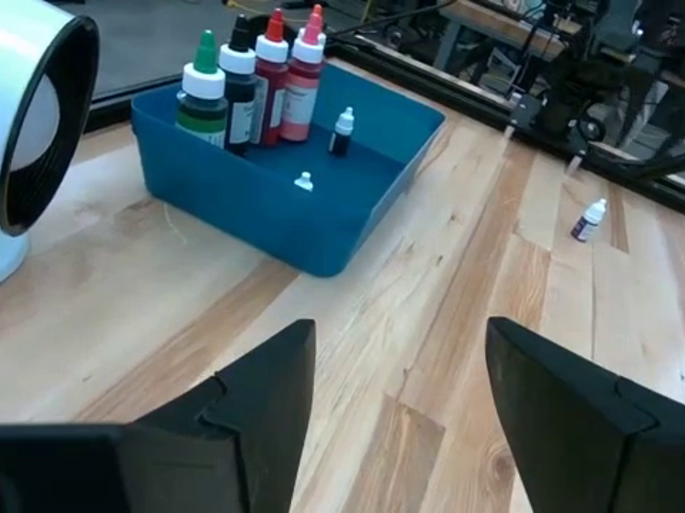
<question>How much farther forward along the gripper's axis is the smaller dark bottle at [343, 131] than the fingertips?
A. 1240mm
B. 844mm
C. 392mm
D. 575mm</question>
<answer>C</answer>
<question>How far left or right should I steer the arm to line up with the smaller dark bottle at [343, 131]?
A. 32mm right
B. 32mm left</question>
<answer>B</answer>
